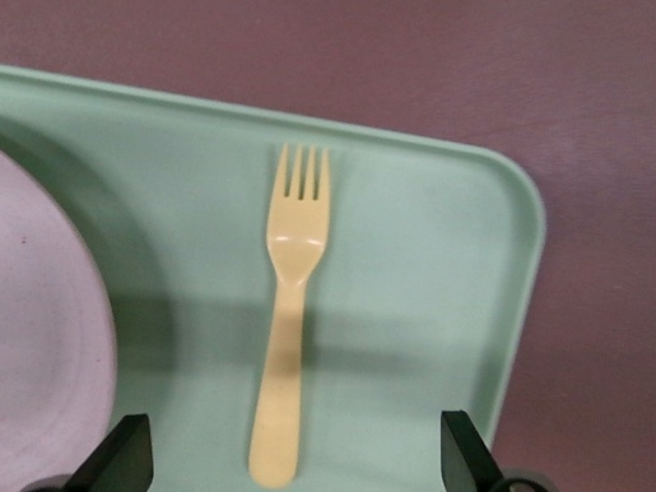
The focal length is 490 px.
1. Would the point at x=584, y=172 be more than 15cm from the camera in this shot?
yes
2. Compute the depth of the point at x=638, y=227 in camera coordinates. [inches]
8.3in from the camera.
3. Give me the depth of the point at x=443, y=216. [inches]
8.2in or so.
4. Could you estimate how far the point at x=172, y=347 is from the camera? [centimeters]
It's about 22.0cm away.
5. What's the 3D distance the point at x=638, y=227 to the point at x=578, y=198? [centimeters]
Just about 3.0cm.
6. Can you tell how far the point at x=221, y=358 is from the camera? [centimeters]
About 22.1cm.
